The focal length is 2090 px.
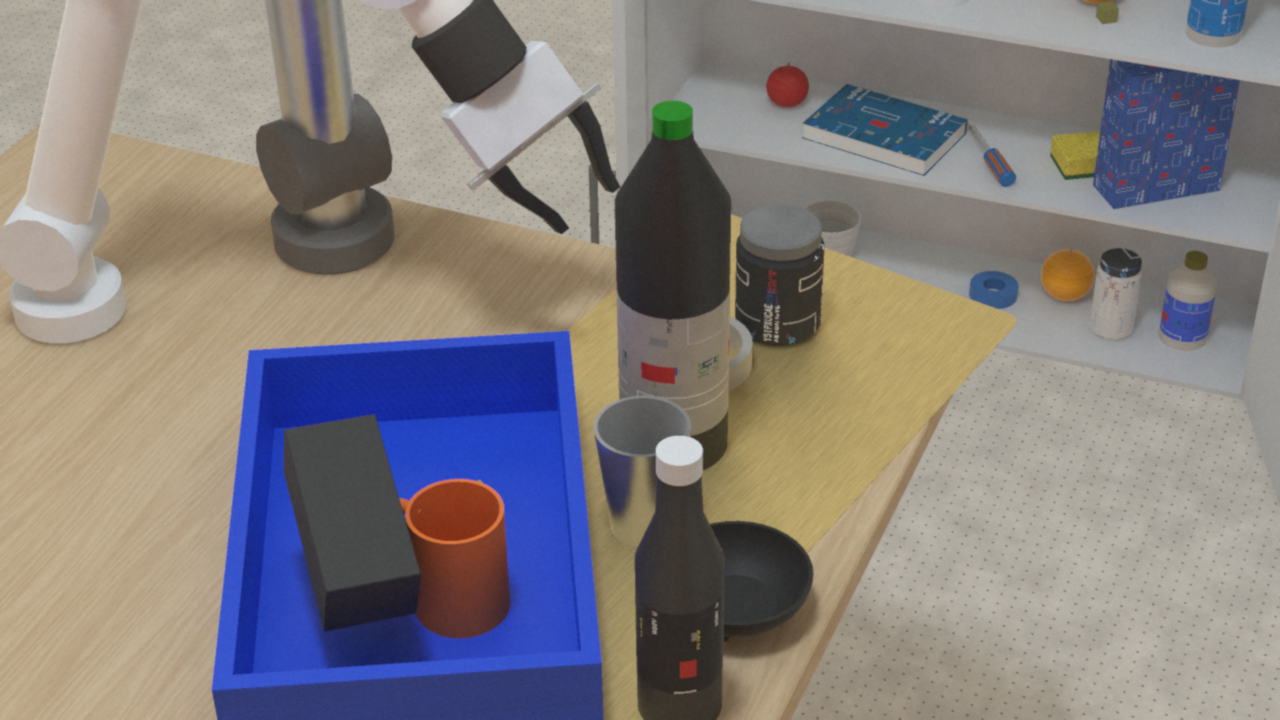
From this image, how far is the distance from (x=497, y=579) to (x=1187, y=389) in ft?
5.292

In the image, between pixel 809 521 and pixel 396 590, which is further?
pixel 809 521

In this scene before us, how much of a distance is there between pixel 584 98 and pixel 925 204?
4.914ft

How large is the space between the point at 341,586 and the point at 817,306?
55.7 cm

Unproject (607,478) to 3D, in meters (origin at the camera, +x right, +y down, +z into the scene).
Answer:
(-0.024, 0.089, 1.573)

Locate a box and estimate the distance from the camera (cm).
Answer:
(350, 522), 145.5 cm

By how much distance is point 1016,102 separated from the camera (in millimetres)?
2967

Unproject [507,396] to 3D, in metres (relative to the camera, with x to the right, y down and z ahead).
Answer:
(-0.109, 0.030, 1.725)

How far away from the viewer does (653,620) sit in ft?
4.572

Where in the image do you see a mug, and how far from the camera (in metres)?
(462, 568), 1.485 metres

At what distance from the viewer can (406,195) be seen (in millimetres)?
3296

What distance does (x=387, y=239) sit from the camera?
6.316ft

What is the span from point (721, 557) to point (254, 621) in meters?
0.369

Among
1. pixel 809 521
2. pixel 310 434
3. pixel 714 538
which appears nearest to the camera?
pixel 714 538

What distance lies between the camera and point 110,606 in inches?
61.54

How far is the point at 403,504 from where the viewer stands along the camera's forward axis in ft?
4.994

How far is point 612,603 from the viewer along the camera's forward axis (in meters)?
1.557

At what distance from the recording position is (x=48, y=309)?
71.27 inches

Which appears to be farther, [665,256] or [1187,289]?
[1187,289]
